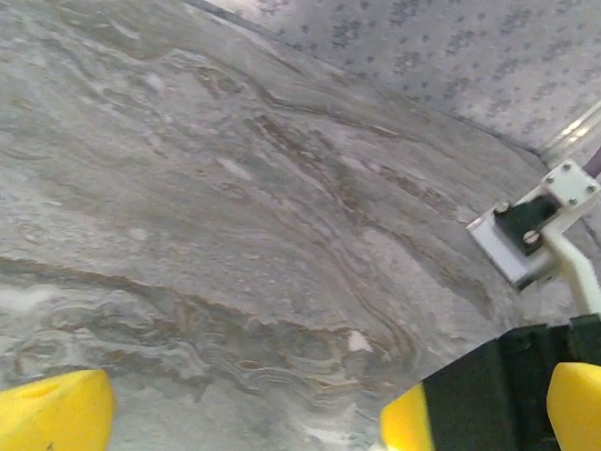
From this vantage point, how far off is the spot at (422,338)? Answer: 37.5 cm
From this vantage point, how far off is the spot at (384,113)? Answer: 60.7 cm
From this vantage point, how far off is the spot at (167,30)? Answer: 46.0 cm
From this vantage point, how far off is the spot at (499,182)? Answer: 67.0 cm
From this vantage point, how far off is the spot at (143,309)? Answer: 26.9 cm
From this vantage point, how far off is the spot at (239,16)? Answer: 57.1 cm
